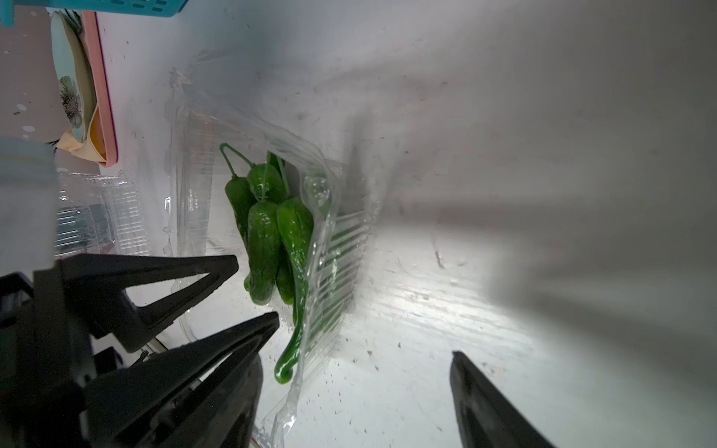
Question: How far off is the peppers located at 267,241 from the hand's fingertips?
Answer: 8.2 centimetres

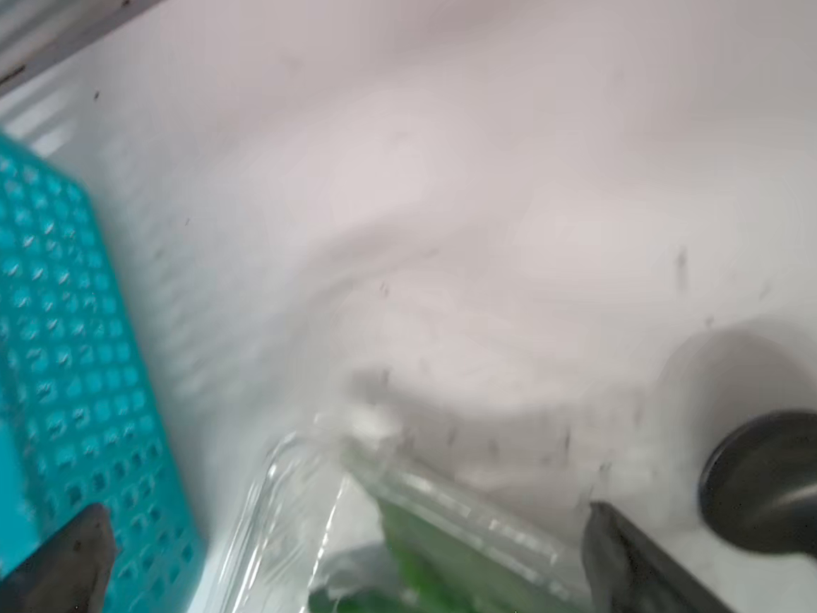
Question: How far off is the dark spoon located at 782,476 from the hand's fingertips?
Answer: 14.2 centimetres

